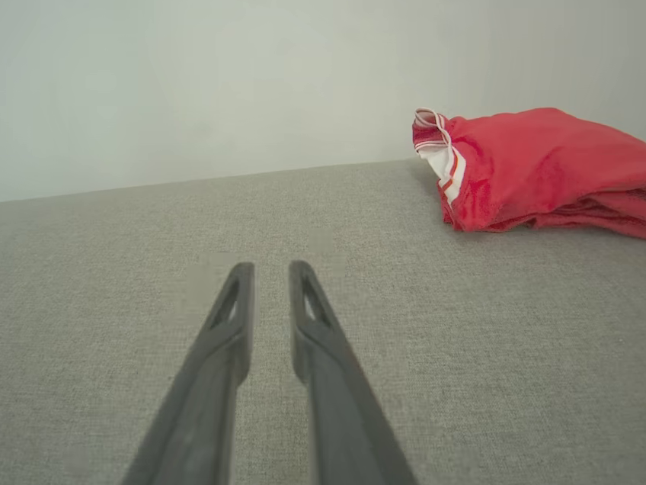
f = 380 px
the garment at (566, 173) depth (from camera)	28 cm
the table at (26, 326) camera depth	24 cm
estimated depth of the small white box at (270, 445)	not found
